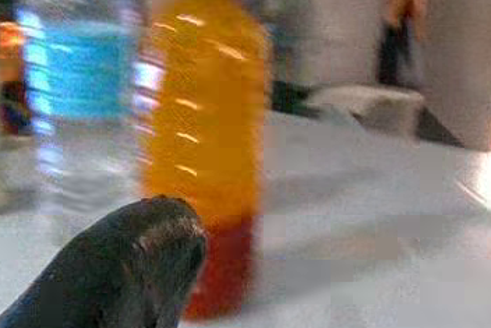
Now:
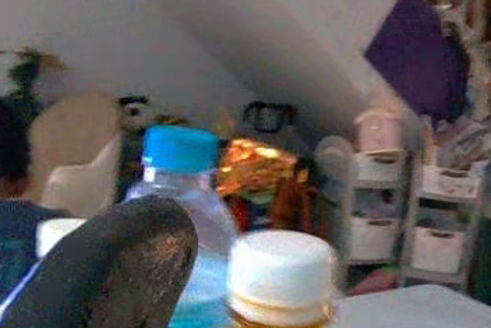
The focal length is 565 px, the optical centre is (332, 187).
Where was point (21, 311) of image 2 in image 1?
on the gripper
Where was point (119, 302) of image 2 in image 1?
on the gripper
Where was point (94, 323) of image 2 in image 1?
on the gripper
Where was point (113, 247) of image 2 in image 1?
on the gripper
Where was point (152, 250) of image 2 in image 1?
on the gripper
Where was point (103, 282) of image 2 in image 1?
on the gripper
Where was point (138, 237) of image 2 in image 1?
on the gripper
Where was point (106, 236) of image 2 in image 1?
on the gripper
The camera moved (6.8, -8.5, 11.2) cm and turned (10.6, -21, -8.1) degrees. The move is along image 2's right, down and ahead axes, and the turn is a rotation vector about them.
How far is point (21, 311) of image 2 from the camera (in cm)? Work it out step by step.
In image 1: it moves with the camera, so can't triangulate
Depth ≈ 6.0 cm
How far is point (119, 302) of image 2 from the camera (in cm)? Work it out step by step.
In image 1: it moves with the camera, so can't triangulate
Depth ≈ 7.0 cm
